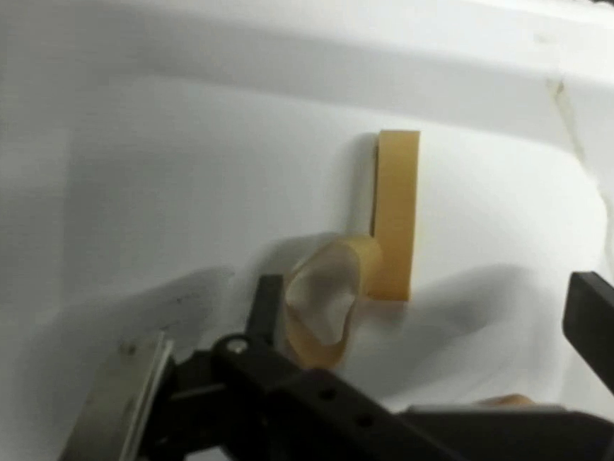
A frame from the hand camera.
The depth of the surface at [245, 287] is 7.4 inches.
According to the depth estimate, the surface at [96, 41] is 6.8 inches from the camera.
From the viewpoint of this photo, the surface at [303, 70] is 6.7 inches away.
